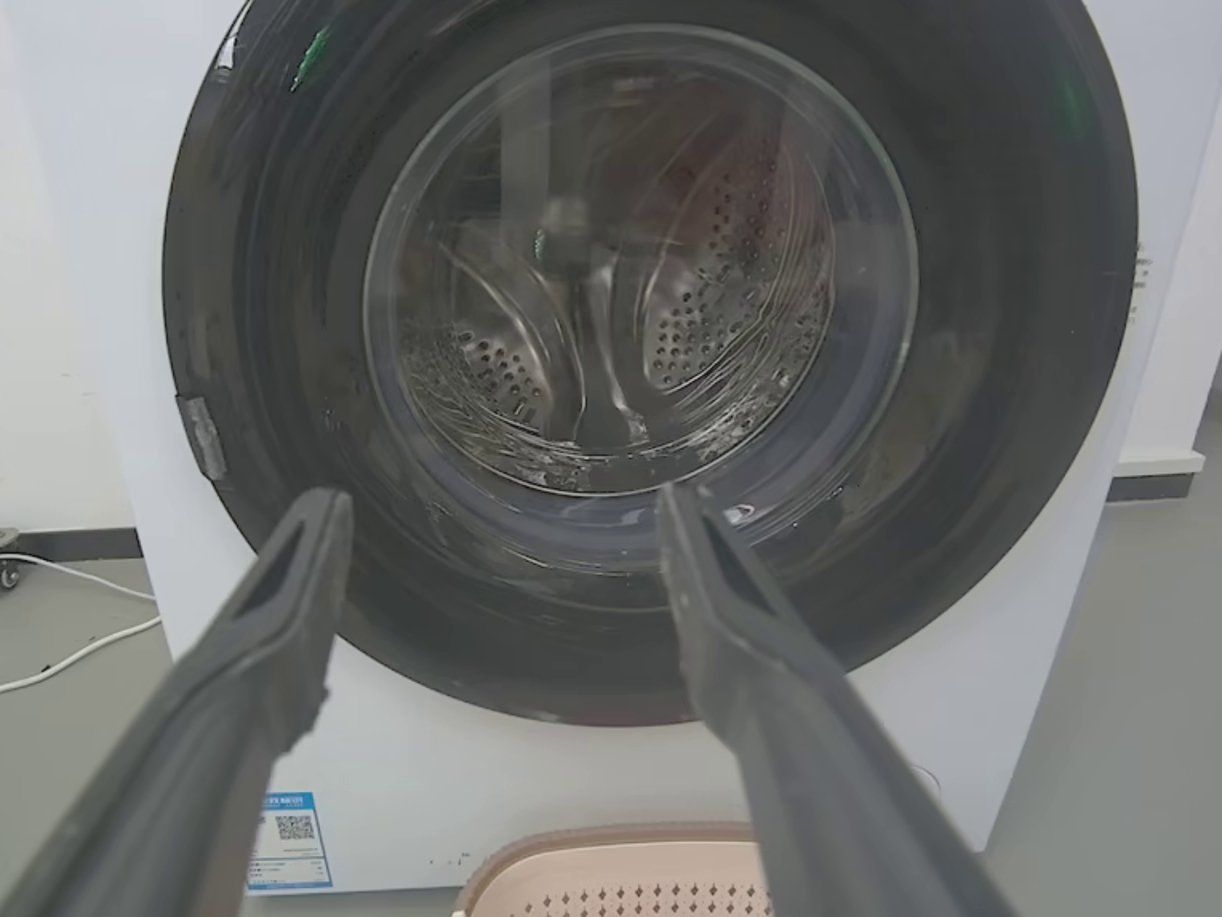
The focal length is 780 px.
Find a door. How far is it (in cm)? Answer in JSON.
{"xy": [271, 306], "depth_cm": 40.4}
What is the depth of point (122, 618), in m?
1.045
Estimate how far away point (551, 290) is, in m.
0.471
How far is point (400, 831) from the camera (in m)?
0.600
